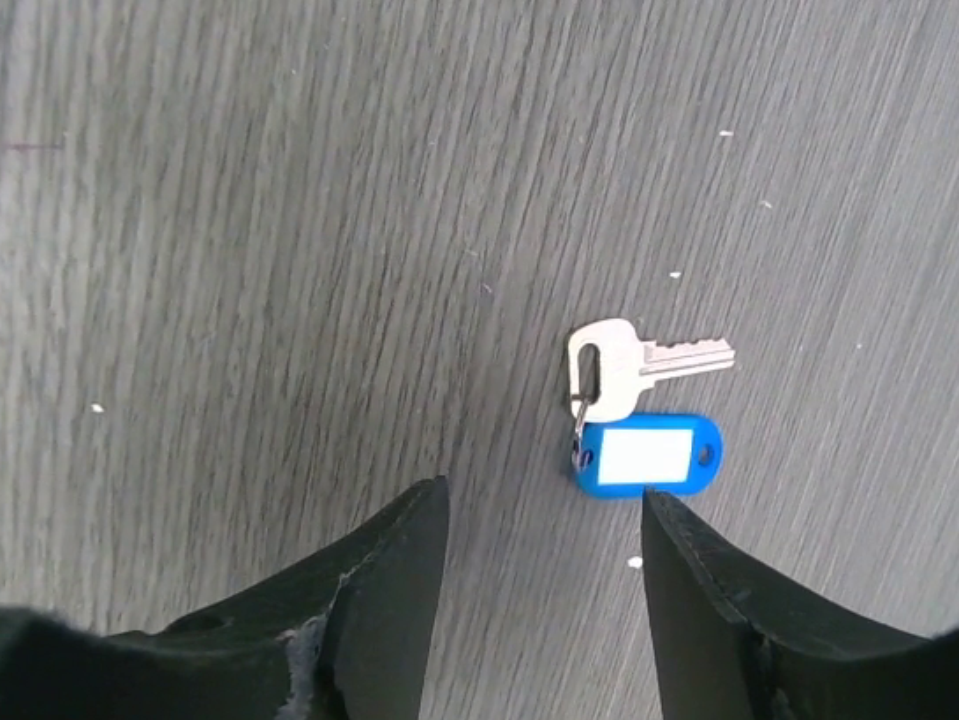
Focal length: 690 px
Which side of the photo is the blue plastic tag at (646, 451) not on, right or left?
left

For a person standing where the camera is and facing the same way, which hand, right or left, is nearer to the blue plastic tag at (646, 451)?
right

